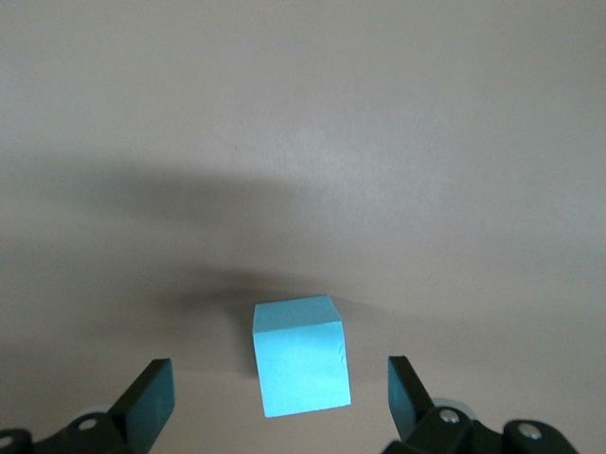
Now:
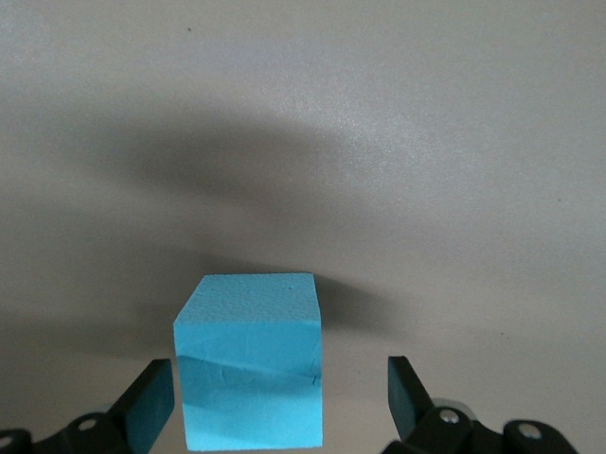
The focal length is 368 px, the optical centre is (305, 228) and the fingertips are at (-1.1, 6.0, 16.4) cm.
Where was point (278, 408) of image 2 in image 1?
[320, 381]
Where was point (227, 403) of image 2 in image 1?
[287, 382]
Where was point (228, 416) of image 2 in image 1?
[289, 391]
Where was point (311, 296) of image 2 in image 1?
[331, 308]
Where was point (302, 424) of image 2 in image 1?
[336, 390]
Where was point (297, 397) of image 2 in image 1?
[331, 373]
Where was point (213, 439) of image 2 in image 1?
[281, 407]
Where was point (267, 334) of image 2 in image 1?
[307, 334]
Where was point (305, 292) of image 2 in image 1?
[327, 307]
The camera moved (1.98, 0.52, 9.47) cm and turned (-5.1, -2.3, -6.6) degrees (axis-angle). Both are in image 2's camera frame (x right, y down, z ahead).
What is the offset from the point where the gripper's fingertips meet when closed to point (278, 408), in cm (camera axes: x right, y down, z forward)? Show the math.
Same point in image 1: (320, 381)
Lens distortion: small
With the camera's turn undone = (320, 381) rotated by (5.1, 2.3, 6.6) degrees = (319, 346)
Shift in y = 346 - 408 = -62 px
Pixels from centre = 346 - 228 = 118 px
Depth = (focal length * move down - pixels from centre * move ahead) / shift = (368 * 0.52 - 118 * 9.47) / (-62) = (191.36 - 1117.46) / (-62) = -926.1 / (-62) = 14.9 cm
Right of the camera = (x - centre x) * depth / focal length = (278 - 305) * 14.9 / 368 = -1.1 cm
Down from the camera = (y - centre y) * depth / focal length = (408 - 228) * 14.9 / 368 = 7.3 cm
Offset = (right, down, depth) - fingertips = (-1.1, 7.3, 14.9) - (-1.1, 6.0, 16.4) = (0.0, 1.3, -1.5) cm
Between the fingers? maybe
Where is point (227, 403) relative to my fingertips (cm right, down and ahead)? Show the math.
Same point in image 1: (287, 382)
Lens distortion: small
With the camera's turn undone = (287, 382) rotated by (5.1, 2.3, 6.6) degrees = (287, 342)
Shift in y = 342 - 403 = -61 px
Pixels from centre = 342 - 228 = 114 px
Depth = (focal length * move down - pixels from centre * move ahead) / shift = (368 * 0.52 - 114 * 9.47) / (-61) = (191.36 - 1079.58) / (-61) = -888.22 / (-61) = 14.6 cm
Right of the camera = (x - centre x) * depth / focal length = (227 - 305) * 14.6 / 368 = -3.1 cm
Down from the camera = (y - centre y) * depth / focal length = (403 - 228) * 14.6 / 368 = 6.9 cm
Offset = (right, down, depth) - fingertips = (-3.1, 6.9, 14.6) - (-1.1, 6.0, 16.4) = (-2.0, 0.9, -1.8) cm
Between the fingers? maybe
